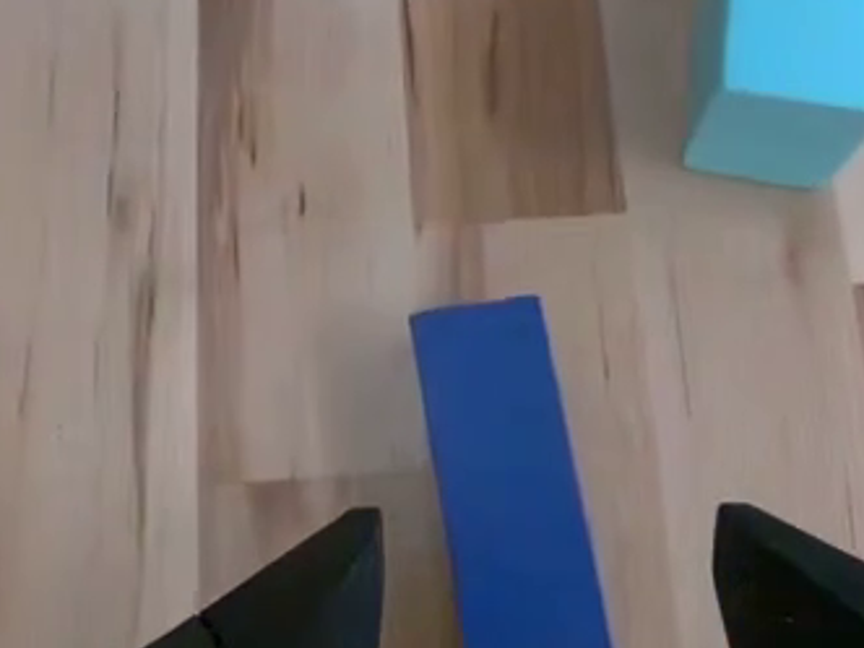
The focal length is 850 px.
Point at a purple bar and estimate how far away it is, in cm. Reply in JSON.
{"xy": [516, 521], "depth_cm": 14.6}
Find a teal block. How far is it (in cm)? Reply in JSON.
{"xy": [795, 42], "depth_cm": 14.9}
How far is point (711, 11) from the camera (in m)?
0.165
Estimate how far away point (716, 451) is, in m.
0.165
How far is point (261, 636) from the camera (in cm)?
7.1
